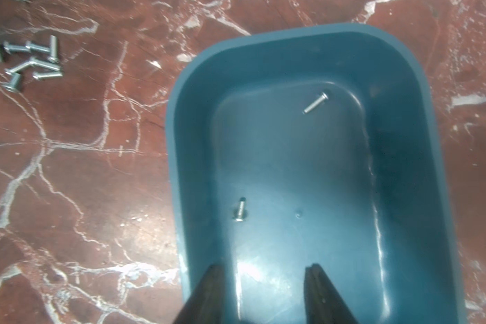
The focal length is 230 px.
Compute the up-down displacement of the small silvery screw at (323, 97) from the gripper's pointing axis in the gripper's frame.
A: down: 2.9 centimetres
B: up: 2.9 centimetres
Answer: B
Needed: the hand-frame displacement taking the fingertips to the pinched screw at (13, 86).
A: right: 22.4 centimetres, down: 3.7 centimetres, forward: 14.2 centimetres
B: left: 22.4 centimetres, down: 3.7 centimetres, forward: 14.2 centimetres
C: left: 22.4 centimetres, up: 3.7 centimetres, forward: 14.2 centimetres
D: right: 22.4 centimetres, up: 3.7 centimetres, forward: 14.2 centimetres
Answer: C
How far ahead of your fingertips is the small silvery screw at (323, 97), counting only the way the gripper faces?
A: 137.9 centimetres
B: 64.4 centimetres
C: 30.0 centimetres
D: 14.0 centimetres
Answer: D
how far left-right is the small silvery screw at (323, 97) relative to the hand
A: left: 5.1 centimetres
B: right: 5.1 centimetres
Answer: B
